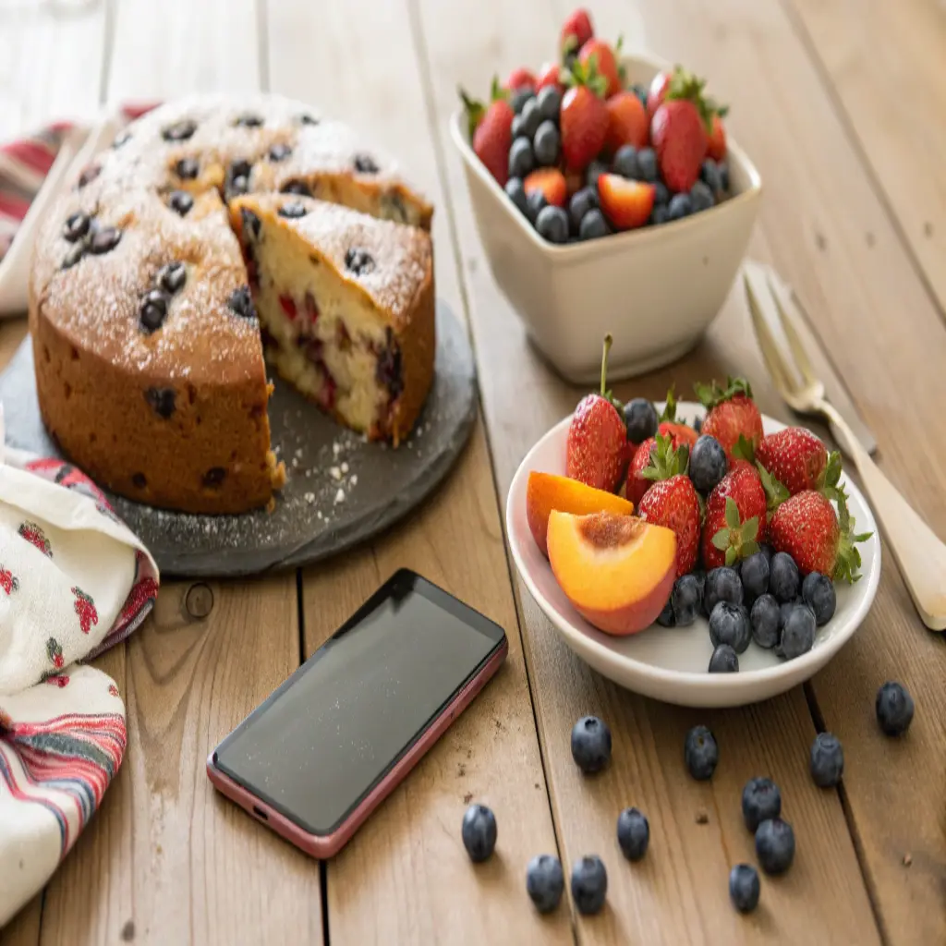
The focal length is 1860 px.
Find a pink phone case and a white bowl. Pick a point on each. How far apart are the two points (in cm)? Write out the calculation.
Pink phone case: pixel (375, 794), depth ≈ 70.3 cm
White bowl: pixel (691, 644), depth ≈ 72.4 cm
Gap across the image ≈ 13.3 cm
Depth gap = 72.4 - 70.3 = 2.1 cm
Straight-line distance = sqrt(gap across the image^2 + depth gap^2) = sqrt(13.3^2 + 2.1^2) = 13.5 cm
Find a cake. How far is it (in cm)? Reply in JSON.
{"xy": [208, 288], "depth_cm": 81.2}
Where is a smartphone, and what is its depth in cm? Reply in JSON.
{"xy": [357, 713], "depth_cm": 72.5}
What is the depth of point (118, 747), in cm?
71.9
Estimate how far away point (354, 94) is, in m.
1.079
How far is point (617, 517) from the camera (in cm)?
71.6
